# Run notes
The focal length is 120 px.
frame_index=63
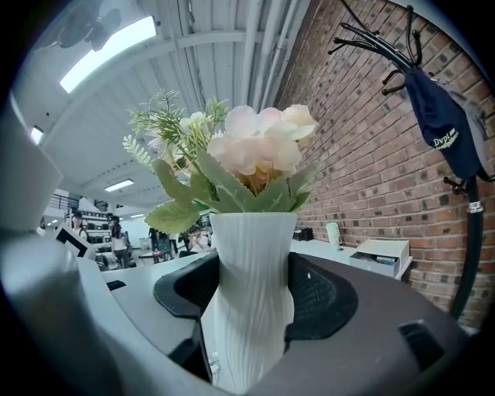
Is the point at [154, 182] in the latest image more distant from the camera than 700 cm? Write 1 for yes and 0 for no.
0
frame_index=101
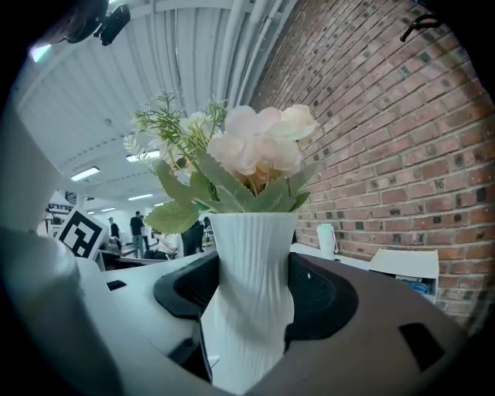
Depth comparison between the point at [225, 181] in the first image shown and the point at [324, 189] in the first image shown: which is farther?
point at [324, 189] in the first image shown
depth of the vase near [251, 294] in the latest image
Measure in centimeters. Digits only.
7.0
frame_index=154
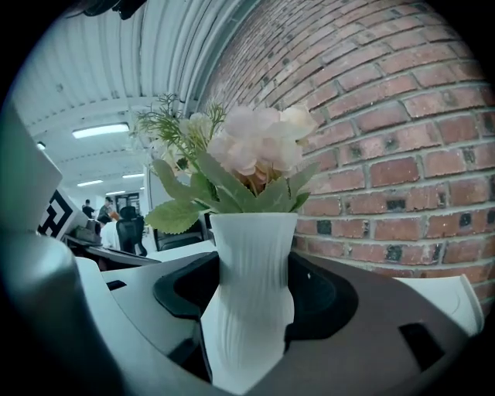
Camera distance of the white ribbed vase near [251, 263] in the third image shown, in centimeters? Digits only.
7.1
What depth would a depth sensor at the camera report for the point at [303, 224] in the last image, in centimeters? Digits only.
32.8
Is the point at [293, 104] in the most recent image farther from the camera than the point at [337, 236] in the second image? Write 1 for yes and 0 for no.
0
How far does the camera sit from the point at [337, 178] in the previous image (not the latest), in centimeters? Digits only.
51.8
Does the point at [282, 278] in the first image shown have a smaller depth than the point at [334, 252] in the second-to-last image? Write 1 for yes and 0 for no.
1
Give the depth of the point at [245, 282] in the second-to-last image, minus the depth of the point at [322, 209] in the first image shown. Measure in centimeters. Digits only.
-86.0
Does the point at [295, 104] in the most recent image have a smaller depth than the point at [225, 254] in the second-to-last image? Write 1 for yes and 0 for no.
0
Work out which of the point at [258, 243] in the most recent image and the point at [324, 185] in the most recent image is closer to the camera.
point at [258, 243] in the most recent image
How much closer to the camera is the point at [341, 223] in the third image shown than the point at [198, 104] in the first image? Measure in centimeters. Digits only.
117.0
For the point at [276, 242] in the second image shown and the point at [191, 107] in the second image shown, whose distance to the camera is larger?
point at [191, 107] in the second image shown
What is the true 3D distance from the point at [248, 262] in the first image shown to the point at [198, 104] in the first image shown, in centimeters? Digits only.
211.1
